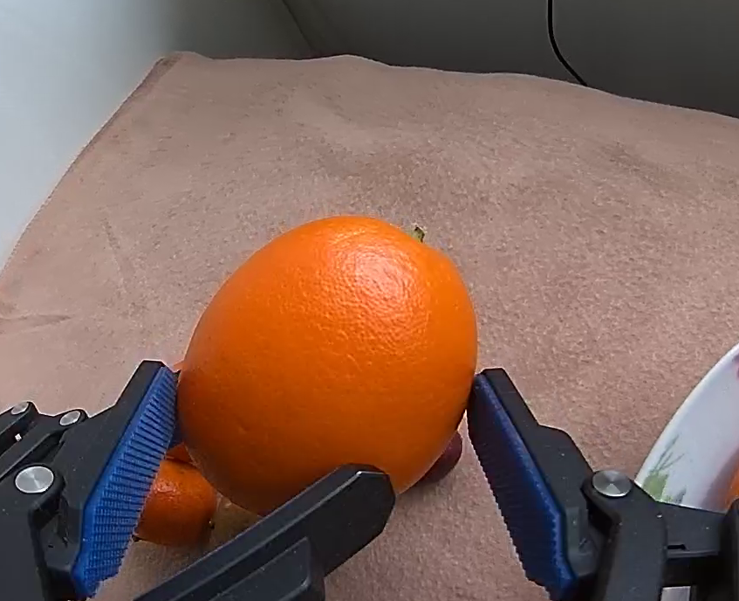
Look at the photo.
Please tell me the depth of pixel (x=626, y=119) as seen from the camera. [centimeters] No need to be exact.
21 cm.
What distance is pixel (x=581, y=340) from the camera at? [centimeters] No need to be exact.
18 cm.
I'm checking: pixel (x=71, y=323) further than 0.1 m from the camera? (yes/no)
Yes.
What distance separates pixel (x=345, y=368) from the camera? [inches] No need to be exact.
4 in.
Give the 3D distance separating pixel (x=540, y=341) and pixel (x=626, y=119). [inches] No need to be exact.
4 in.
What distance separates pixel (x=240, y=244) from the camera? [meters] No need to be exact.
0.25 m.
